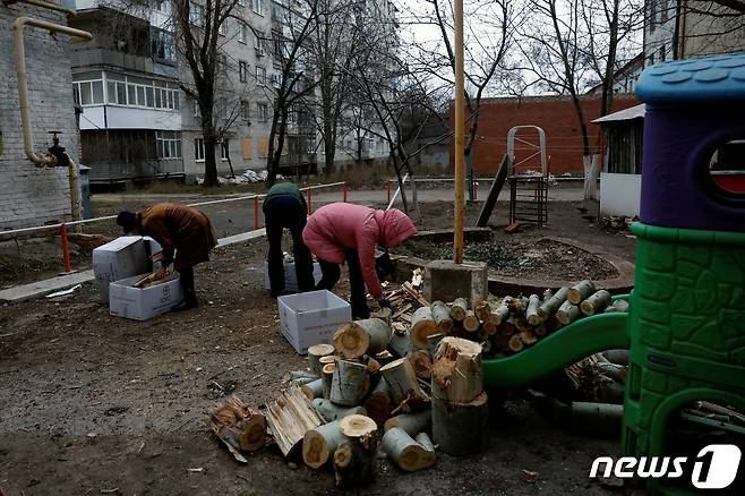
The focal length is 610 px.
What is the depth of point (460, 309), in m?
3.803
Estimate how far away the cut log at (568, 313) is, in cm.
359.2
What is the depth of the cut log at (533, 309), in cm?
362.5
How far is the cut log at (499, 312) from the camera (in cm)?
372.3
